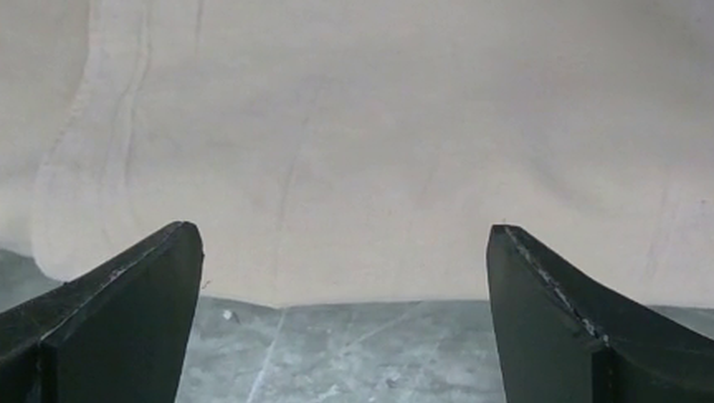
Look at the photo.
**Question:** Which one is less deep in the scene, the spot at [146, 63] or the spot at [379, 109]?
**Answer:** spot at [379, 109]

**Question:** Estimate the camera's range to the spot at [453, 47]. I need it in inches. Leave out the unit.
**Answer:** 10.9

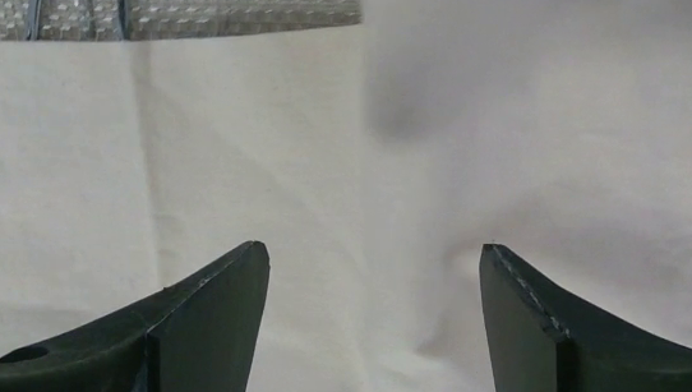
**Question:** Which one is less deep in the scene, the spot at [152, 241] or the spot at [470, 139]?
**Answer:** spot at [470, 139]

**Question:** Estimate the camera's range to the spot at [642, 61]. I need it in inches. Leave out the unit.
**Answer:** 8.9

